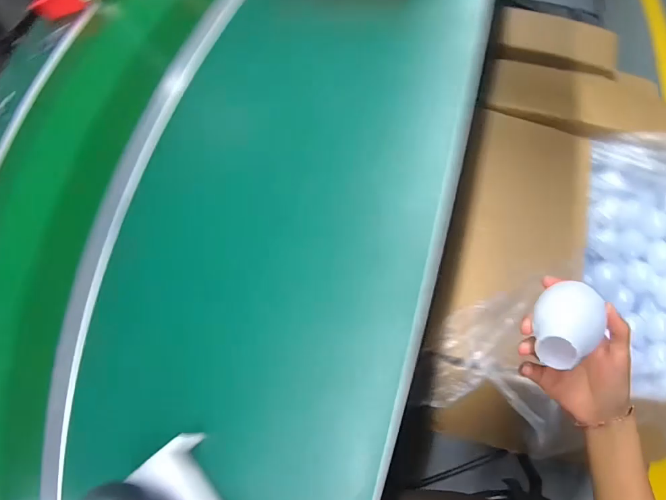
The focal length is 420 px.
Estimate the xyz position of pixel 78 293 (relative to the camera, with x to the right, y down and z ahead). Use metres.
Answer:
(-0.298, 0.040, 0.416)

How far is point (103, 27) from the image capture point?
2.324 feet

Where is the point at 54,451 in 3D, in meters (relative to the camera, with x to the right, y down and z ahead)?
(-0.333, 0.214, 0.358)

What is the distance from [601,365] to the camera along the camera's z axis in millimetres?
279

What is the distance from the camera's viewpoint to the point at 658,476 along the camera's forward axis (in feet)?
2.217

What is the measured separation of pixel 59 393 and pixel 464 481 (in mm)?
790

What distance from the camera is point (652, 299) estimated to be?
60.1cm

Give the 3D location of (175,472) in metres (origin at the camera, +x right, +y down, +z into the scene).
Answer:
(-0.137, 0.177, 0.291)

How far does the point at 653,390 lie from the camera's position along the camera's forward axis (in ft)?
1.703

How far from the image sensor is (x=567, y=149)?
684 millimetres

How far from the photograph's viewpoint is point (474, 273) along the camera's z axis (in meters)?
0.625

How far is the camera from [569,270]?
604mm

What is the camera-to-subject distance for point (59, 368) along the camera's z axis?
1.277 ft
